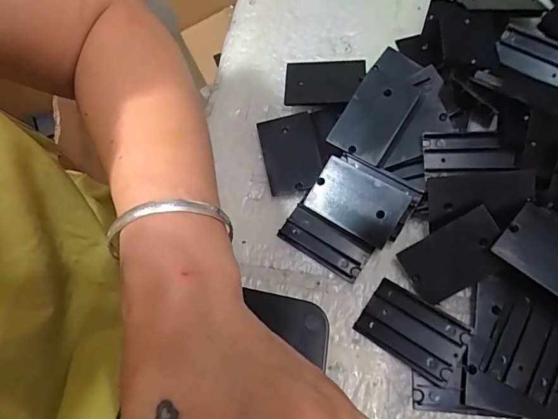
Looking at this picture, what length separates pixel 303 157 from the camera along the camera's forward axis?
0.898 feet

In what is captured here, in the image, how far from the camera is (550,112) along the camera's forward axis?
0.23m

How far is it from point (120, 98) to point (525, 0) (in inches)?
11.42

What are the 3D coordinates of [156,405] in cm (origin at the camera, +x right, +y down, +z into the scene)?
(-3.8, 6.1, 13.2)

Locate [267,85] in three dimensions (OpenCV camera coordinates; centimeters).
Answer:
(-0.8, -8.9, 30.6)

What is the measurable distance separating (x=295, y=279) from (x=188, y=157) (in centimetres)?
10.3

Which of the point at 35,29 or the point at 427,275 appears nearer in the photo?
the point at 35,29

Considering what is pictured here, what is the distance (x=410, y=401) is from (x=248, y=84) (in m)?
0.23

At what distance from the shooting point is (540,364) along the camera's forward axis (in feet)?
0.72

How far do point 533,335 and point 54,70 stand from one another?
29.3 centimetres

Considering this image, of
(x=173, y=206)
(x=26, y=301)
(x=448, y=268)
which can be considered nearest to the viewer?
(x=173, y=206)

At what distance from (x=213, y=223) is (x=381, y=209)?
0.11 m

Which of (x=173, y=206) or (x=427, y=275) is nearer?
(x=173, y=206)

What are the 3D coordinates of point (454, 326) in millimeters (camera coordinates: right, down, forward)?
(96, 64, 231)

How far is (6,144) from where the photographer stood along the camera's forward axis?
191 millimetres

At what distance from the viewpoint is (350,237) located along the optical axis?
256 mm

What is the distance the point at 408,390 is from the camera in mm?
233

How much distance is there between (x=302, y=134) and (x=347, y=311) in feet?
0.39

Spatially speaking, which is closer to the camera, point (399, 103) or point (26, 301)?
point (26, 301)

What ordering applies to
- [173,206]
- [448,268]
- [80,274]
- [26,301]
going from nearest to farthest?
[173,206] → [26,301] → [448,268] → [80,274]

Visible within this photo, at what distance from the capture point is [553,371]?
0.718 feet

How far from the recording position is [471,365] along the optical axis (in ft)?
0.74

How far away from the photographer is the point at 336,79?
29.2 centimetres
